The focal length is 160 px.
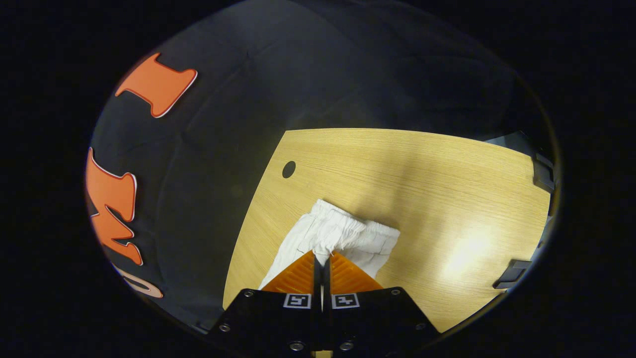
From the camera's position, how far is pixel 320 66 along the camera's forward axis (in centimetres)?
42.8

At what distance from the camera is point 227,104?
0.395m

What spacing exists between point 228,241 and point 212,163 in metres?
0.311

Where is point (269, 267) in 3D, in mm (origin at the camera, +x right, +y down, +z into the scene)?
(-123, 236, 329)

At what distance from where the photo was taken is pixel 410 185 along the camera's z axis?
0.215 meters

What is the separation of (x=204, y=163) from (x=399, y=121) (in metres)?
0.779

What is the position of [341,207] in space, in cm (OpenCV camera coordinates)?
(4.0, 5.0, 28.0)

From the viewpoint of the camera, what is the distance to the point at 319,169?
35.8cm

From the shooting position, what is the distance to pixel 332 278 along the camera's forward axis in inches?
3.53

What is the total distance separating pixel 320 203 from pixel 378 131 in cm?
20.6

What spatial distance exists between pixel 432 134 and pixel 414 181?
0.108m

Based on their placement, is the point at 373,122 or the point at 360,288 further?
the point at 373,122

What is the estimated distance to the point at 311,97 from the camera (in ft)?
1.738

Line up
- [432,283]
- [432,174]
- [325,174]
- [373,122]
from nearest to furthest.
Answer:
1. [432,283]
2. [432,174]
3. [325,174]
4. [373,122]

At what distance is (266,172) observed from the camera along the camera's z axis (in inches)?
20.40

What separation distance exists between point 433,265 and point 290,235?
26.3cm

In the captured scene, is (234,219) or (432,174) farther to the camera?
(234,219)

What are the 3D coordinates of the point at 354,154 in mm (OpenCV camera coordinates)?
(72, -66, 313)

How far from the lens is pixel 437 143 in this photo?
8.08 inches

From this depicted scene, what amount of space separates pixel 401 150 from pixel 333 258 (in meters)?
0.230

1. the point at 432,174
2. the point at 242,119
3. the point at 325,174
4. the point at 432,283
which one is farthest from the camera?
the point at 242,119

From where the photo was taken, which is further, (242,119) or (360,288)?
(242,119)

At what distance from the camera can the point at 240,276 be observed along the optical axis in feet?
1.318
